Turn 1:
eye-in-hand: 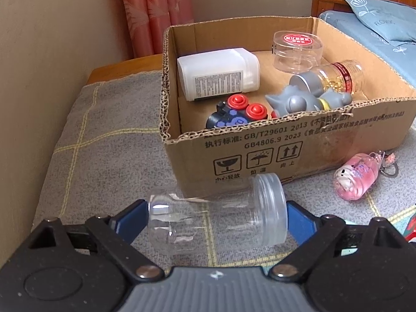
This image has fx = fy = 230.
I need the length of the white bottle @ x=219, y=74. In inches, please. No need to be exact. Roughly 3 in.
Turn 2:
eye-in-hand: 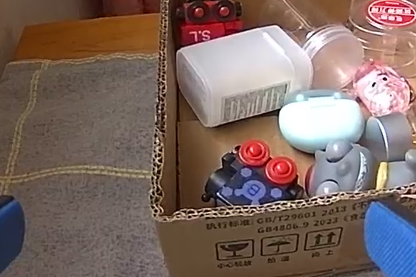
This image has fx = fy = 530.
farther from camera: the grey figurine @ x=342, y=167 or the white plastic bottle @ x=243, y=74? The white plastic bottle.
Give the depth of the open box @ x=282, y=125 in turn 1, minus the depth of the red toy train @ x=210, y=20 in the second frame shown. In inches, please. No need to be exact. -11 in.
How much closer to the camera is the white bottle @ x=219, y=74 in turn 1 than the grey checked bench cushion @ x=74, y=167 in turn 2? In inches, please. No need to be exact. 6 in.
